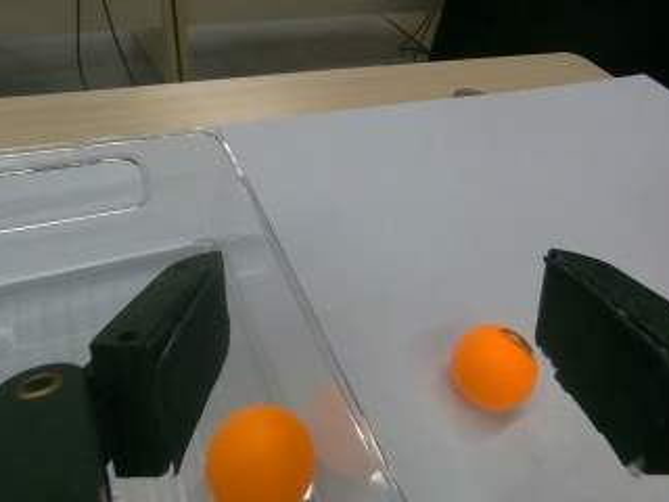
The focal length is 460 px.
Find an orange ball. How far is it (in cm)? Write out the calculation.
Location: (494, 360)
Edge pixels: (452, 367), (536, 367)
Size in the image = 536 - 452 = 84 px
Real size ≈ 3.8 cm
Distance = focal length * real size / size in the image = 460 * 3.8 / 84 = 20.8 cm
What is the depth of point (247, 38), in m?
1.895
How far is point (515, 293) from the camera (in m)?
0.282
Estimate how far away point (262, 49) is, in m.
1.858
